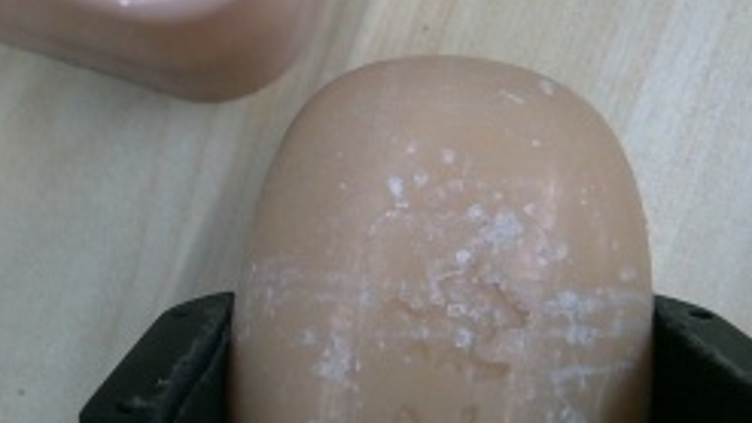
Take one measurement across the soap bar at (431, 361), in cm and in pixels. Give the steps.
Actual size ≈ 5.0 cm
Endpoints: (233, 357), (647, 366)
Size in the image = √((647 − 233)² + (366 − 357)²) = 414 px
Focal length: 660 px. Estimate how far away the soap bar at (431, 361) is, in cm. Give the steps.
Depth = focal length × actual size ÷ size in the image = 660 × 5.0 ÷ 414 = 8.0 cm
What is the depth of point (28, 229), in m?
0.13
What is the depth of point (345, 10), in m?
0.13
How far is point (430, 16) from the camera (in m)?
0.13
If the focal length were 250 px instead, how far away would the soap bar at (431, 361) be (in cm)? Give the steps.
Depth = focal length × actual size ÷ size in the image = 250 × 5.0 ÷ 414 = 3.0 cm
